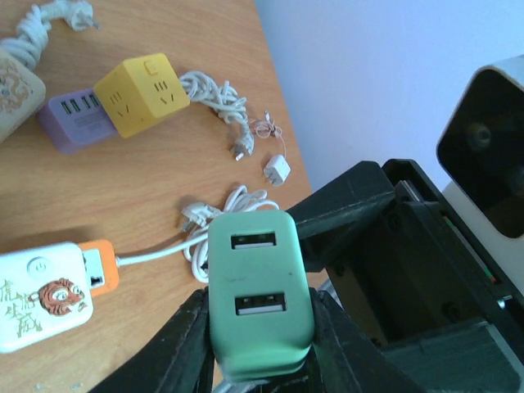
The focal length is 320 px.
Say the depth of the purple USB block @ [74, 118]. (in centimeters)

The depth is 30.1 cm.

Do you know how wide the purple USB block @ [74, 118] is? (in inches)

Around 2.2 in across.

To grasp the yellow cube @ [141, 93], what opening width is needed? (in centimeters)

About 8.0 cm, judging by the image.

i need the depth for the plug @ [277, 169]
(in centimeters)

Depth: 57.3 cm.

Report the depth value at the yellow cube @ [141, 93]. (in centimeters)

About 29.5 cm.

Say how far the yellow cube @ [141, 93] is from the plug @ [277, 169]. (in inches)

Roughly 12.4 in.

